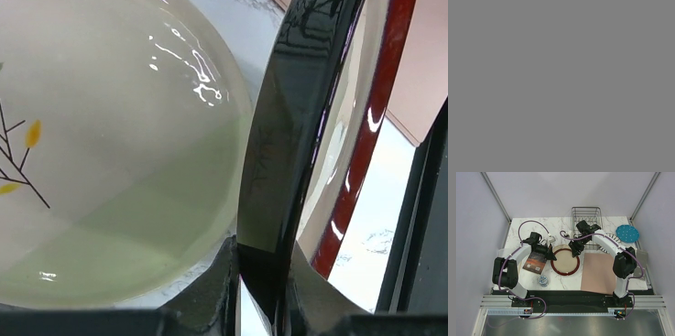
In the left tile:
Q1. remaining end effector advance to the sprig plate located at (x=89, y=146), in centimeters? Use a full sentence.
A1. Looking down the gripper's axis, the fingertips are behind the sprig plate located at (x=89, y=146) by 7.8 centimeters.

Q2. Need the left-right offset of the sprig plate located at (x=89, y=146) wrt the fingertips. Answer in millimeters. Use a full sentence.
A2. For the fingers to line up with the sprig plate located at (x=89, y=146), the hand should shift 103 millimeters left.

